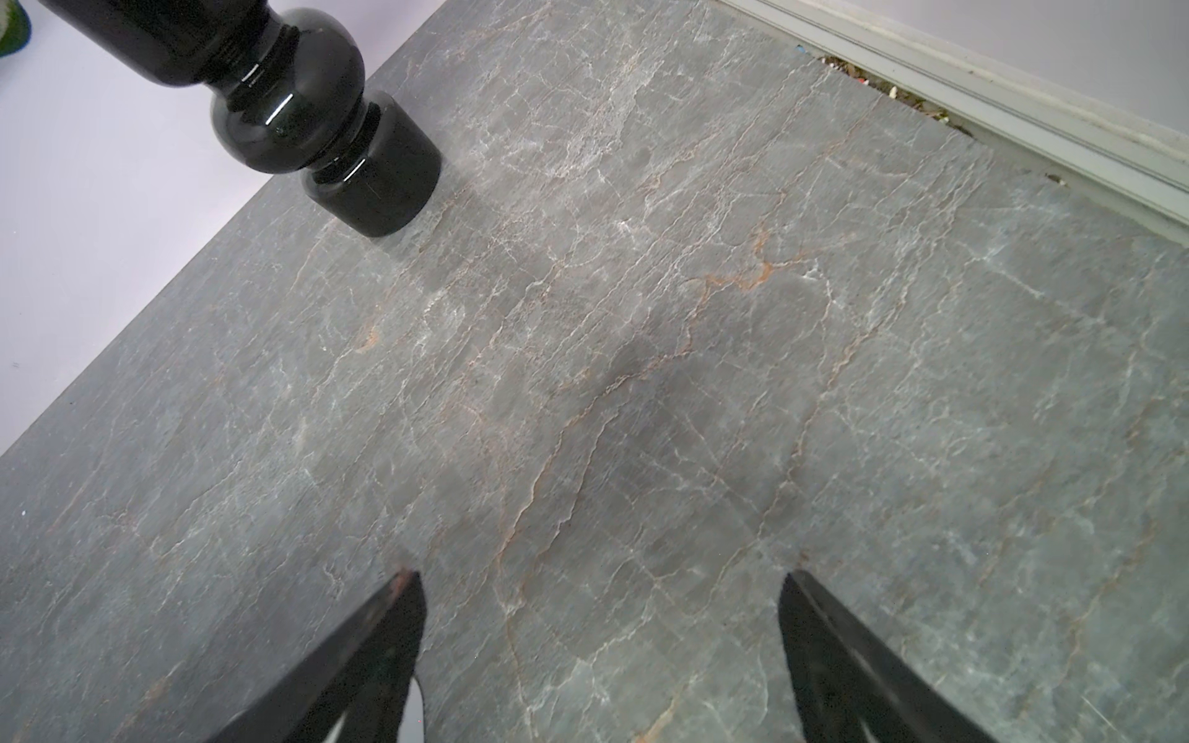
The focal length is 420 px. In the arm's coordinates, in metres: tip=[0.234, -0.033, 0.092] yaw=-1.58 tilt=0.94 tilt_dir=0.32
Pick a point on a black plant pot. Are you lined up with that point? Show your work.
Black plant pot: pixel (322, 116)
Spot straight below the gripper: (685, 582)
Error right in the image ~ -0.175 m
Error up in the image ~ 0.226 m
Image right, in the arm's axes = (cos(yaw), sin(yaw)) = (cos(-1.58), sin(-1.58)) = (-0.009, -1.000)
Image up, in the arm's axes = (-sin(yaw), cos(yaw)) = (1.000, -0.009)
Move = error right * image right + error up * image up = -0.175 * (-0.009, -1.000) + 0.226 * (1.000, -0.009) = (0.228, 0.173) m
Goal = tip + move = (0.234, -0.033) + (0.228, 0.173) = (0.462, 0.140) m
Distance to move = sqrt(0.228**2 + 0.173**2) = 0.286 m
Lined up (within 0.02 m)? 0.286 >= 0.02, so no
